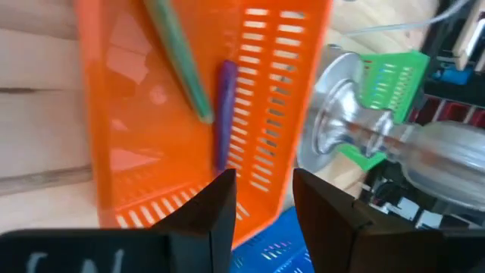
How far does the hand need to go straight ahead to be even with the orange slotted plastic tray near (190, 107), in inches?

2.2

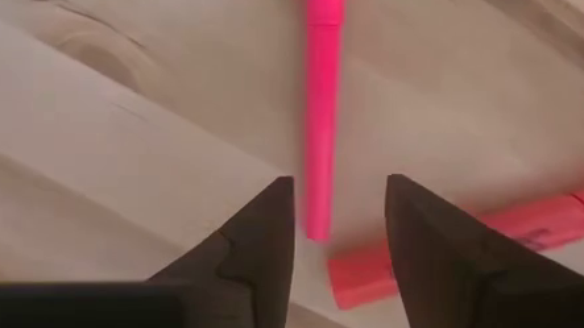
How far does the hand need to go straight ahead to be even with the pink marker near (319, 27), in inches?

1.5

